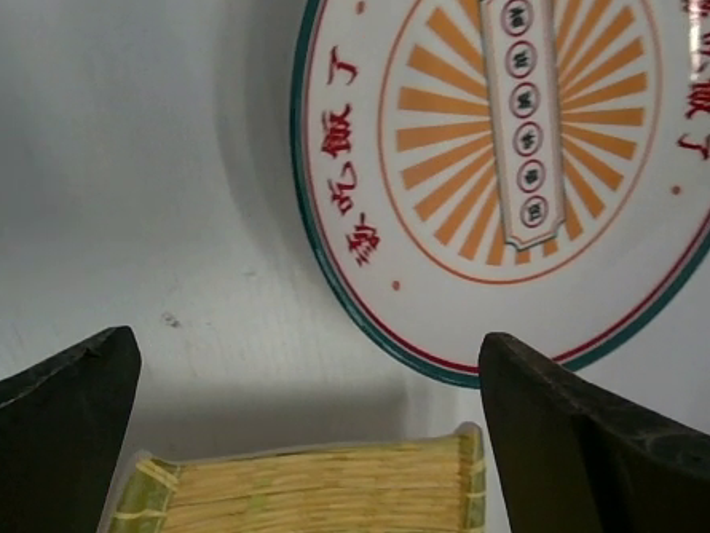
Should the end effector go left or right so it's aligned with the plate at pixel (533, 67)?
Right
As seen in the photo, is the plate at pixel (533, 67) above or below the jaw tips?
Above
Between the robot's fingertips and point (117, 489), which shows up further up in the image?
The robot's fingertips
